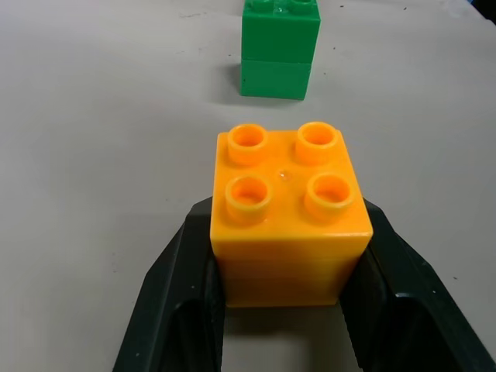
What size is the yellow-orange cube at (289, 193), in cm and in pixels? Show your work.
Actual size ~ 4.5 cm
Edges: (288, 131), (293, 305)
Size in the image = sqrt((293 - 288)**2 + (305 - 131)**2) = 174 px
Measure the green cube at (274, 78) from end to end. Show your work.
Actual size ~ 3.1 cm
Edges: (241, 77), (308, 81)
Size in the image = sqrt((308 - 241)**2 + (81 - 77)**2) = 67 px
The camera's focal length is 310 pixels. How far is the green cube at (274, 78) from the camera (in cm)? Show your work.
Distance from the camera = focal length * actual size / size in the image = 310 * 3.1 / 67 = 14.3 cm
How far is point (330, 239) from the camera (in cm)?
6.3
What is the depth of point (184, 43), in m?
0.186
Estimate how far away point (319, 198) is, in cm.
6.2
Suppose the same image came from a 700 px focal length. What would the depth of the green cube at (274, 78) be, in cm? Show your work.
Distance from the camera = focal length * actual size / size in the image = 700 * 3.1 / 67 = 32.4 cm
